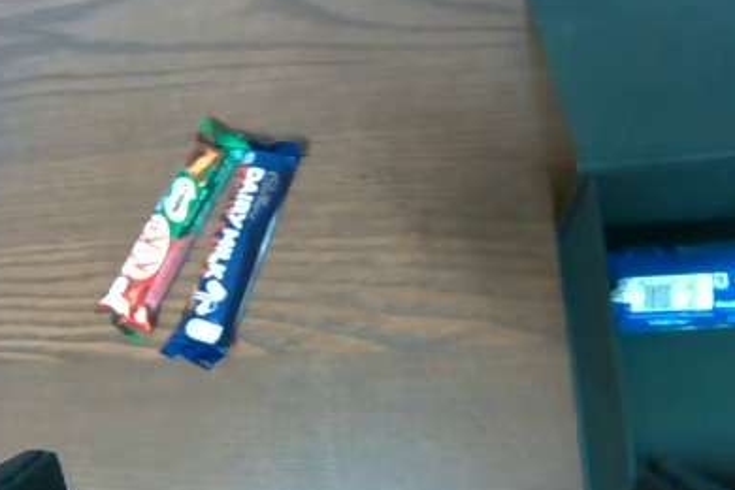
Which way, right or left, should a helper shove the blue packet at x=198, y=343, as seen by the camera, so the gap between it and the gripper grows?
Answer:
left
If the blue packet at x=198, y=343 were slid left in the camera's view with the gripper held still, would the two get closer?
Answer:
no
